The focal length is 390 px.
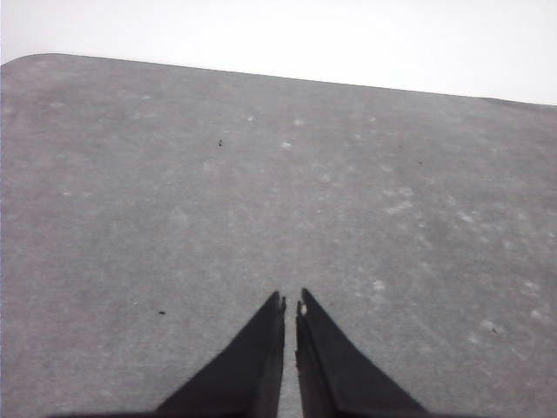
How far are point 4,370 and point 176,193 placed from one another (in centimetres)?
19.0

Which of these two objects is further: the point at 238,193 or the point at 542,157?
the point at 542,157

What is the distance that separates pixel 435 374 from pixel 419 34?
0.592 m

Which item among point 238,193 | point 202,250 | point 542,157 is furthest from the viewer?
point 542,157

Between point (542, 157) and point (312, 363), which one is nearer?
point (312, 363)

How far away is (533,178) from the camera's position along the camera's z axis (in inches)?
18.60

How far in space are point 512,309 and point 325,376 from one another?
26.6cm

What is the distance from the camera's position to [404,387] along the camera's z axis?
228mm

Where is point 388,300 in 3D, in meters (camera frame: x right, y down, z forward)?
(0.071, 0.066, 0.284)

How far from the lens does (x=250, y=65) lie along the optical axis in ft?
2.263

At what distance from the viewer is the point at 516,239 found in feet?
1.199

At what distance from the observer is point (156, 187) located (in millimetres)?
368

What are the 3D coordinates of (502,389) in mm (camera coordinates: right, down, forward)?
(126, 107, 234)

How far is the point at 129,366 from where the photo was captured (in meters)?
0.219

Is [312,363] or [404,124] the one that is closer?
[312,363]

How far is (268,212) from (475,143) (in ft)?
1.133

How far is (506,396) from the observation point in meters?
0.231

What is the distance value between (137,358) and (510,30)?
2.418 ft

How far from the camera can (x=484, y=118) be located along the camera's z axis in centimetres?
63.6

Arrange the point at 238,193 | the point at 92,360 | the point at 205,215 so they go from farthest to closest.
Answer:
the point at 238,193 > the point at 205,215 > the point at 92,360

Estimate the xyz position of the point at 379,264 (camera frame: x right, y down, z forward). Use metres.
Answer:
(0.071, 0.044, 0.314)

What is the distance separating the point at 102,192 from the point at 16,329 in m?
0.149

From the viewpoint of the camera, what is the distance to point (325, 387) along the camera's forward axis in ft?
0.249
